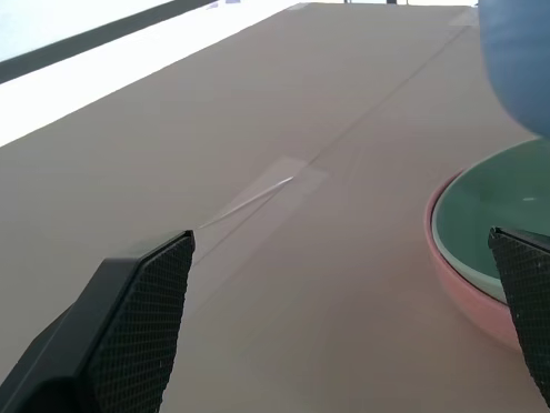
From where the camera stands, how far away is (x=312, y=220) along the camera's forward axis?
0.352 m

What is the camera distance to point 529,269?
0.271 ft

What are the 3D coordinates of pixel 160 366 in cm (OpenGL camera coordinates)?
(-2.0, -2.9, -8.0)

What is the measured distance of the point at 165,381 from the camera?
8.3 cm

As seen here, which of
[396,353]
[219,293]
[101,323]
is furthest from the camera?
[219,293]

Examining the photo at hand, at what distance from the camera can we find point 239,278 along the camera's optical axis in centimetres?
32.0

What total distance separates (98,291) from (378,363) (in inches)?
7.87

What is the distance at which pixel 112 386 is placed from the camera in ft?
0.208

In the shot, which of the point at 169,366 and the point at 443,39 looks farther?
the point at 443,39

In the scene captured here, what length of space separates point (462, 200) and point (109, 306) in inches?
8.80

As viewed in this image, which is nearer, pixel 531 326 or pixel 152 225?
pixel 531 326

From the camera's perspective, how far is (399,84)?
0.537 metres

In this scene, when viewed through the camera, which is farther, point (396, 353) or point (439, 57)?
point (439, 57)

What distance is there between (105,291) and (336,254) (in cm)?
25.6

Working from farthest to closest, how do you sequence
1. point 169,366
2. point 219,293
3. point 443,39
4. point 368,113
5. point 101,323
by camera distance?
point 443,39 > point 368,113 > point 219,293 > point 169,366 > point 101,323

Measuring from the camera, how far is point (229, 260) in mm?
337

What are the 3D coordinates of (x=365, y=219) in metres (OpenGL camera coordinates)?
(0.070, -0.010, -0.339)

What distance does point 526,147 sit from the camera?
0.254 meters

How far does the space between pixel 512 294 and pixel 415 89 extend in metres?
0.473

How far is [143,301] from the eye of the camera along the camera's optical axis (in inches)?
2.91

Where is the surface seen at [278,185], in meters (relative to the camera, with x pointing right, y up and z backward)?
(0.004, 0.019, -0.403)

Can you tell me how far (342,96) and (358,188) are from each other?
211 millimetres
